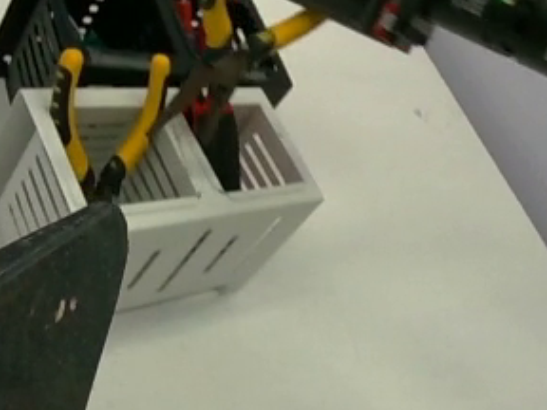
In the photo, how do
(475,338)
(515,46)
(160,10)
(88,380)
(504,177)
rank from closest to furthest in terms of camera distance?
1. (88,380)
2. (515,46)
3. (160,10)
4. (475,338)
5. (504,177)

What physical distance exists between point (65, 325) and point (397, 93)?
844 mm

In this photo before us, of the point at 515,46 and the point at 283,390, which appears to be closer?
the point at 515,46

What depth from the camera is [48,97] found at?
45.7 centimetres

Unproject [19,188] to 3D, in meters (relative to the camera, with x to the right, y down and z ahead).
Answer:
(-0.154, -0.011, 0.483)

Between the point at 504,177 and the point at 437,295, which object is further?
the point at 504,177

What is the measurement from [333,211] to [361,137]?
0.136 meters

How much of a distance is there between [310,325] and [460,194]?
0.328 m

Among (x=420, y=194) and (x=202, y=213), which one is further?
(x=420, y=194)

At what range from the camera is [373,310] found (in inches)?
26.90

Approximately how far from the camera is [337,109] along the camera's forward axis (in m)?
0.843

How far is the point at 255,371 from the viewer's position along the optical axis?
58.3 cm

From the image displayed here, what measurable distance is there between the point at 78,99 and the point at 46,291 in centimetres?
36.8

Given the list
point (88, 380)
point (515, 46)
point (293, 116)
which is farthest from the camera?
point (293, 116)

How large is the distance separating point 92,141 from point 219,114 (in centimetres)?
8.2

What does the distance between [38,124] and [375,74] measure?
1.868ft

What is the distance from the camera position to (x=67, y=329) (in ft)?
0.426

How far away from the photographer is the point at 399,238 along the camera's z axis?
0.765 metres

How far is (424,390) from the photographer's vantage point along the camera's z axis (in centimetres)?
65.8

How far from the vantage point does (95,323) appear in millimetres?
142

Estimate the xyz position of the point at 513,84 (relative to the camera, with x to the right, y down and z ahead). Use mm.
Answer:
(327, -163, 967)

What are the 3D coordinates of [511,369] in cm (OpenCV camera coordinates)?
(24.0, 16.5, 73.5)

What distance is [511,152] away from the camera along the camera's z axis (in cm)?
97.9
